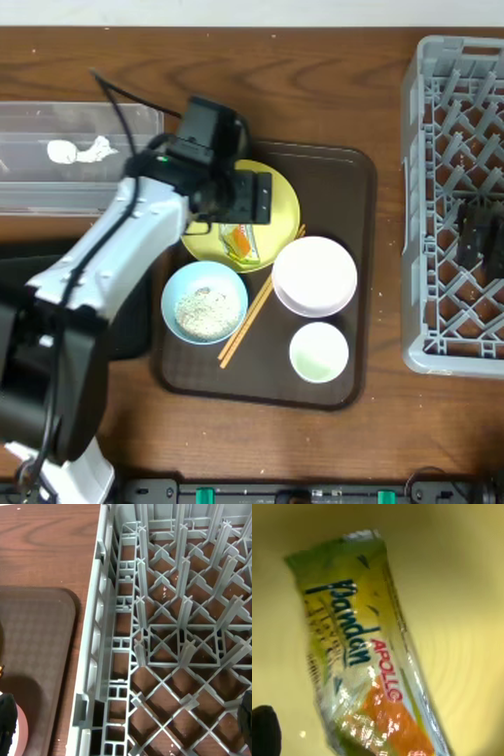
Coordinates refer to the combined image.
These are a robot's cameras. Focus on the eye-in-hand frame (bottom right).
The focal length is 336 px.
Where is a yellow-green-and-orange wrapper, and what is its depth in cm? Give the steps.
Location: (360, 665)
Endpoints: (315, 689), (415, 656)
Size in the image = √((415 - 315)² + (689 - 656)²) = 105 px
Actual size ≈ 4.8 cm
Distance = focal length · actual size / size in the image = 336 · 4.8 / 105 = 15.4 cm
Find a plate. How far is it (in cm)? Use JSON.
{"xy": [491, 614], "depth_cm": 17.5}
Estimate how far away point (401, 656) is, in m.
0.160
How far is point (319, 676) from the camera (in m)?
0.151
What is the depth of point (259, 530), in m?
0.138
